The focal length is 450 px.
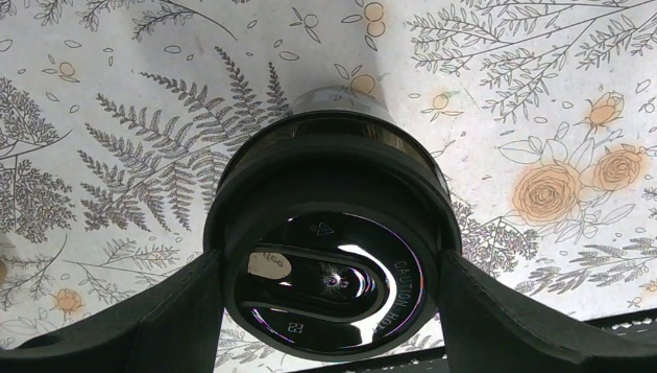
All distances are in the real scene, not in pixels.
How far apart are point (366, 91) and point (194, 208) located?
12.5cm

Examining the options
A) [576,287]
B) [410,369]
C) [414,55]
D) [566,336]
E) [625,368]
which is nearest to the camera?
[625,368]

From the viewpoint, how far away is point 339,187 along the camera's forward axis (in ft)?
0.421

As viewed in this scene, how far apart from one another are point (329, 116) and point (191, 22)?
122 mm

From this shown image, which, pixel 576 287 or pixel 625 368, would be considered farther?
pixel 576 287

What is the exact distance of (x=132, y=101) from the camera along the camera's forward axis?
9.74 inches

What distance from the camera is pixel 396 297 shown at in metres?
0.142

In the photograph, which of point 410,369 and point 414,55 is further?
point 410,369

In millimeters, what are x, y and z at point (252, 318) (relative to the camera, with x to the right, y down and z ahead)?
(-25, 43, 147)

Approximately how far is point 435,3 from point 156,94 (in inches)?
6.01

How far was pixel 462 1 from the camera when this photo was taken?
220 millimetres

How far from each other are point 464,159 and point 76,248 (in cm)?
24.9

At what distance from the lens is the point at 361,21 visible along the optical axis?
0.226 metres

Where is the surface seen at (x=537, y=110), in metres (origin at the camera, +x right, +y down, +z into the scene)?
(0.114, -0.042, 0.242)

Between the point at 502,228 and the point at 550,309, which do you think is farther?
the point at 502,228

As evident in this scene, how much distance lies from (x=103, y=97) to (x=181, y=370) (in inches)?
7.54

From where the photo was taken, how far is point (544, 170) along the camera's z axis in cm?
25.7

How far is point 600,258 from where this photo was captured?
282 millimetres

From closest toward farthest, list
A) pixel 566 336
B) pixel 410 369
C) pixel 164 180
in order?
pixel 566 336
pixel 164 180
pixel 410 369

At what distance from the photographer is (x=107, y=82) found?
24.3cm

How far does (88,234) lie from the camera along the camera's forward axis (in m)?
0.286

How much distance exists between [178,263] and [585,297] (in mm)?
273

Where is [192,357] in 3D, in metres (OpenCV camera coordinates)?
(-0.033, 0.042, 0.110)
